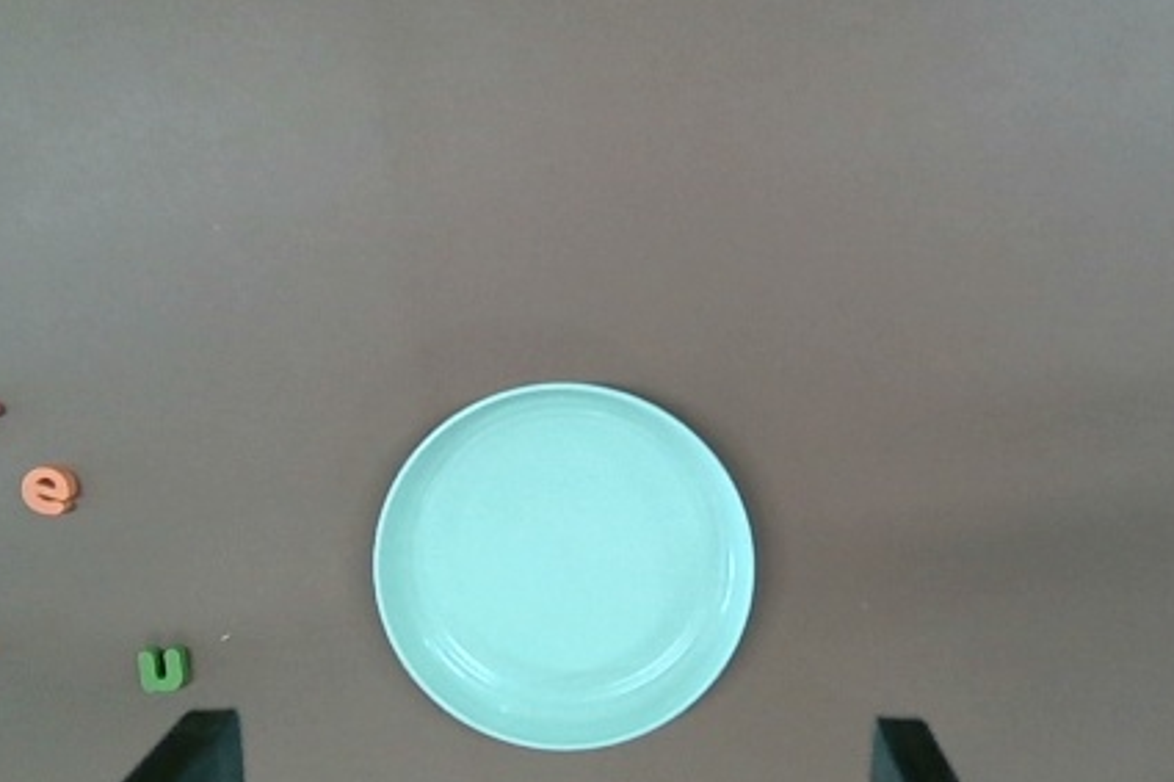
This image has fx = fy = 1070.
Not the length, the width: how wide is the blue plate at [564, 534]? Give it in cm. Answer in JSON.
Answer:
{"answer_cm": 20}
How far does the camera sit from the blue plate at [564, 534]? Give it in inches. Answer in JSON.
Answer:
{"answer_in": 23}
